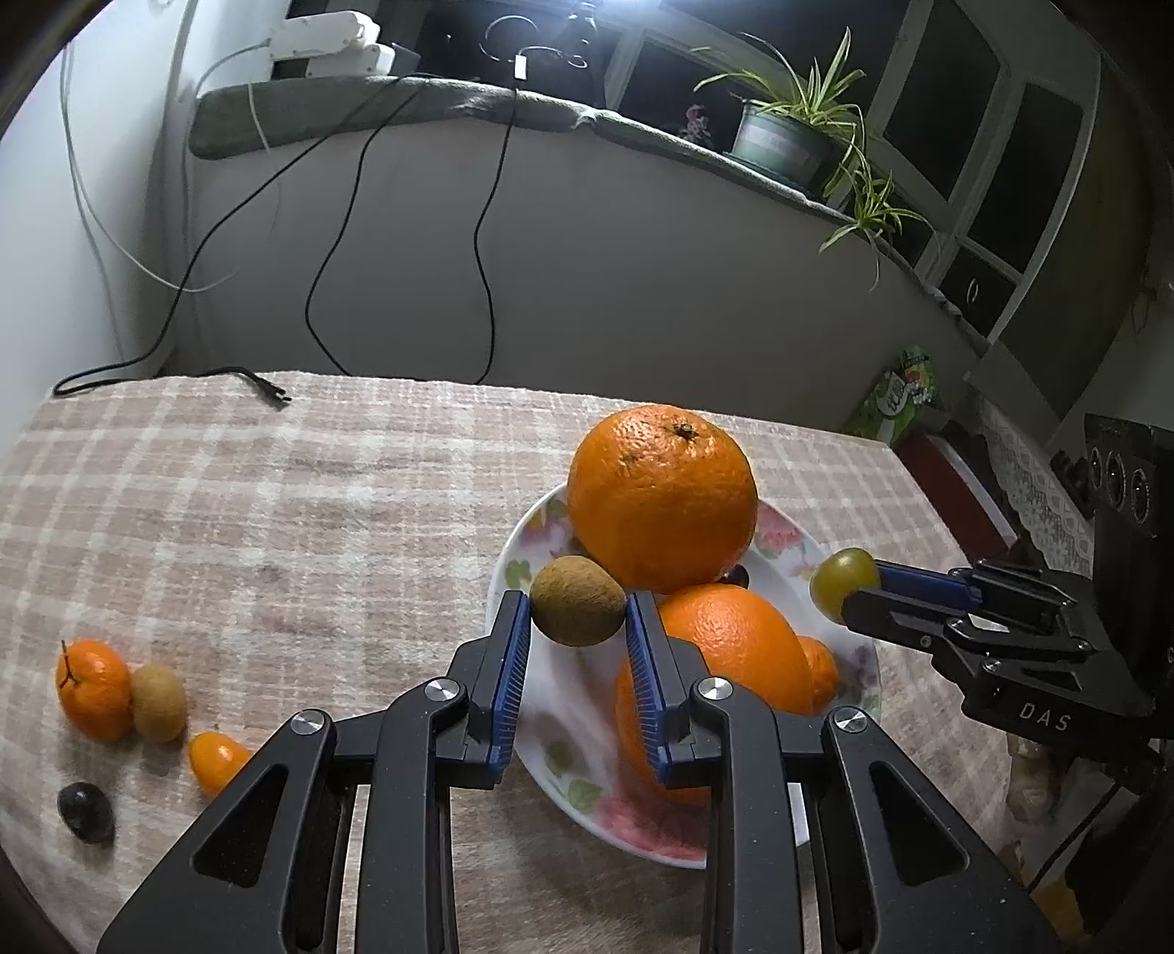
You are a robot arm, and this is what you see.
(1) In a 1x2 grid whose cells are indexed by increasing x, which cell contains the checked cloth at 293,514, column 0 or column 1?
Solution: column 0
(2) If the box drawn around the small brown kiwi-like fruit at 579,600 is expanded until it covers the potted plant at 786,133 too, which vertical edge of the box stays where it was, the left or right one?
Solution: left
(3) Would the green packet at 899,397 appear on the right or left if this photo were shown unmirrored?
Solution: right
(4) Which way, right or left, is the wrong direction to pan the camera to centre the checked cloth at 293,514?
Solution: right
